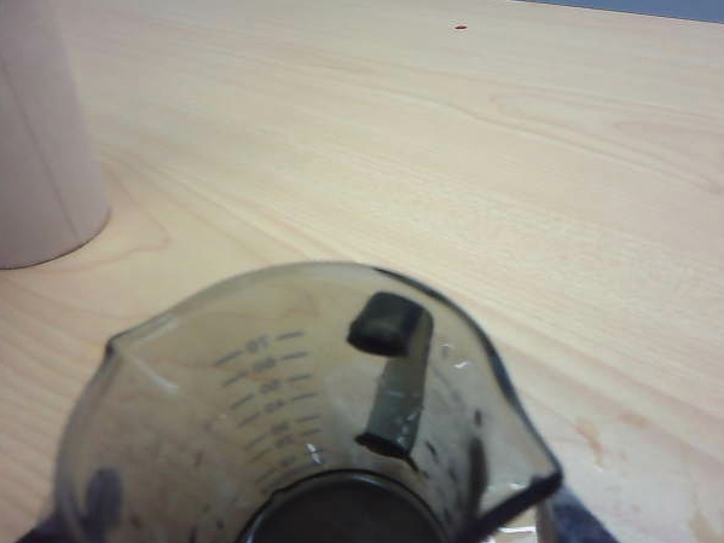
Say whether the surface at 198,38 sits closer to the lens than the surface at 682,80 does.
No
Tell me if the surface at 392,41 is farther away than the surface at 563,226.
Yes
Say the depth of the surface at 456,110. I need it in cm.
29.0 cm
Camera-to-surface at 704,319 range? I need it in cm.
16.1 cm
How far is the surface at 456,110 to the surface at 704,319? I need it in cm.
17.1 cm
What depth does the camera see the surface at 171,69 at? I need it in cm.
37.0 cm
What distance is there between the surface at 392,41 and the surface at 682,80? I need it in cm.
18.8 cm
